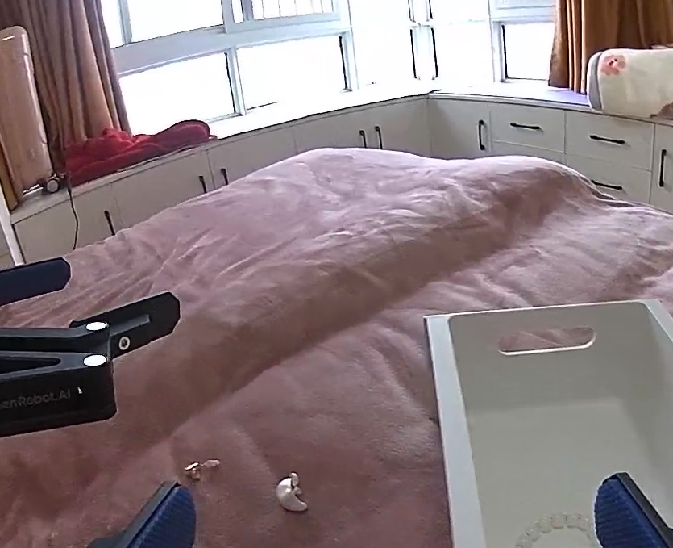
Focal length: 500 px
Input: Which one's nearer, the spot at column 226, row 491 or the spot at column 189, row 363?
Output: That would be the spot at column 226, row 491.
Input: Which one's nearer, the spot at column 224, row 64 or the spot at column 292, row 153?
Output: That would be the spot at column 292, row 153.
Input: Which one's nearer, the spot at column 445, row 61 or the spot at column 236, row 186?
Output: That would be the spot at column 236, row 186.
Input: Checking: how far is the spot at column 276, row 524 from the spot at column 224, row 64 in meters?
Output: That's roughly 2.34 m.
